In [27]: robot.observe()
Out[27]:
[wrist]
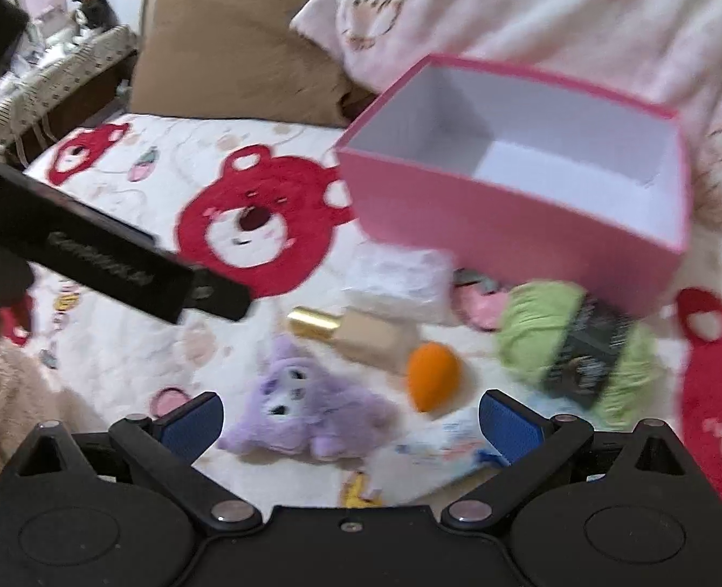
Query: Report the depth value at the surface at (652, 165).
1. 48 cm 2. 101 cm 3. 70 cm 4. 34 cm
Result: 4
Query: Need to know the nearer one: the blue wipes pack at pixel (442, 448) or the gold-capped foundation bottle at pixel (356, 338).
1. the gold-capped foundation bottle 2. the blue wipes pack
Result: 2
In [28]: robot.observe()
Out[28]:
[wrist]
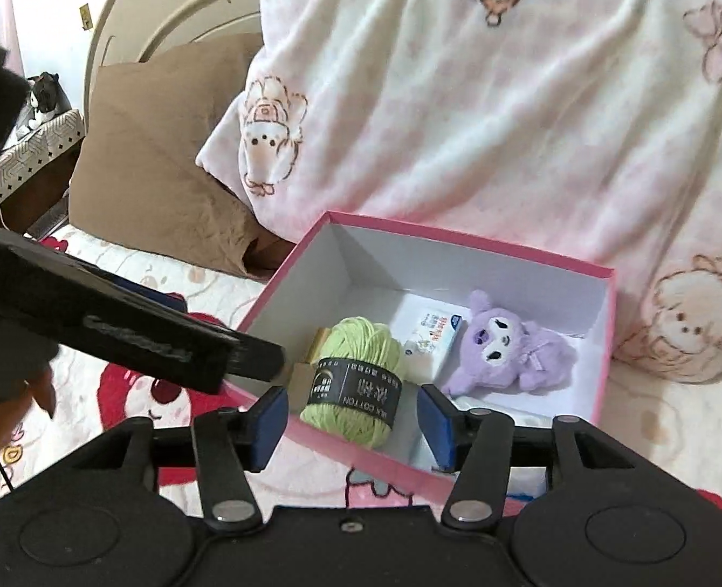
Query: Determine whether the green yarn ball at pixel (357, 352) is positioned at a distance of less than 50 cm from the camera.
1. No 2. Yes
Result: 2
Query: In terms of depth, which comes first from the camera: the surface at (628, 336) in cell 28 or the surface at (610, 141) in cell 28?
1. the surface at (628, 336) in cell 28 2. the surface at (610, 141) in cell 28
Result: 2
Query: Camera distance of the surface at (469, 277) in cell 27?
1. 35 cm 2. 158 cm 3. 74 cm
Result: 1
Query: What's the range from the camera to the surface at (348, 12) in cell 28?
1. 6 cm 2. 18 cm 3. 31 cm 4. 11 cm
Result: 3
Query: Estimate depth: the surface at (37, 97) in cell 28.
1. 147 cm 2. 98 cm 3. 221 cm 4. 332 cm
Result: 2
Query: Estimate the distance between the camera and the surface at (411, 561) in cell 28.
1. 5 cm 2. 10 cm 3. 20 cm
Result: 1
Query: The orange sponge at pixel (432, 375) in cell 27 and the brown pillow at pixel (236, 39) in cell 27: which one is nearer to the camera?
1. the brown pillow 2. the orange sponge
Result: 2
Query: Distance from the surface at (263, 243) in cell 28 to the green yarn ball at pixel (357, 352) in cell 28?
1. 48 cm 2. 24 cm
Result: 2
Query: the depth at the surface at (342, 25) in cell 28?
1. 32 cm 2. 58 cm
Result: 1
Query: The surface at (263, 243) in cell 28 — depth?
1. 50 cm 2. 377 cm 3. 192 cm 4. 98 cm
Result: 1
